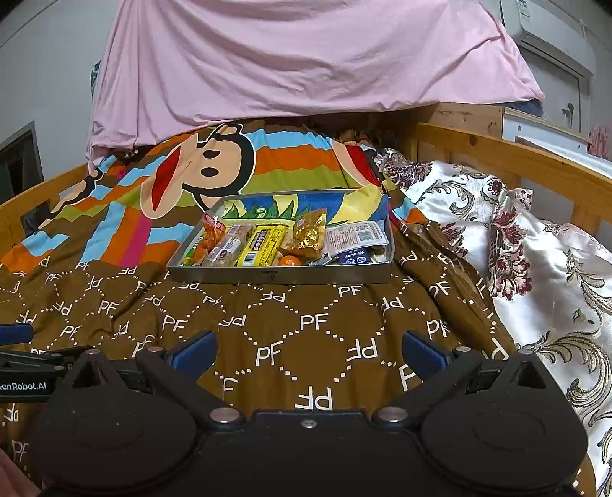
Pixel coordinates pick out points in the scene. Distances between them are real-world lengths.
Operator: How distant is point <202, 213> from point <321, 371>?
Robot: That's roughly 486 mm.
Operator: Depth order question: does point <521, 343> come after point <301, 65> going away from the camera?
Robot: no
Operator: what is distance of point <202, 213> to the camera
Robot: I'd estimate 614 mm.
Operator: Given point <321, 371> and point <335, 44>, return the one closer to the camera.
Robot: Should be point <321, 371>.
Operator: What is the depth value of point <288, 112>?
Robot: The depth is 765 mm.
